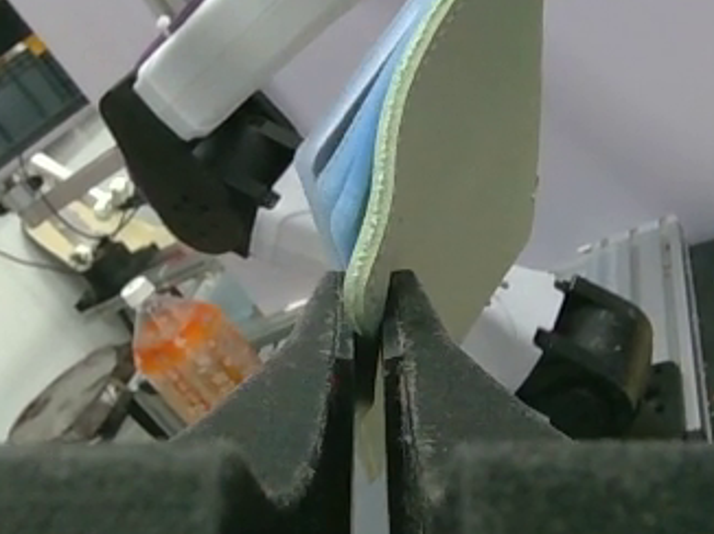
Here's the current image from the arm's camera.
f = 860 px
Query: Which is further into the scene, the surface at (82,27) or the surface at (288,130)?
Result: the surface at (82,27)
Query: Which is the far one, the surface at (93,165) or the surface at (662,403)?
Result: the surface at (93,165)
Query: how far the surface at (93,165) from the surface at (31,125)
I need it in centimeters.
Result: about 232.0cm
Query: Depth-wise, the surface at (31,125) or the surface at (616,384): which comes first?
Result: the surface at (616,384)
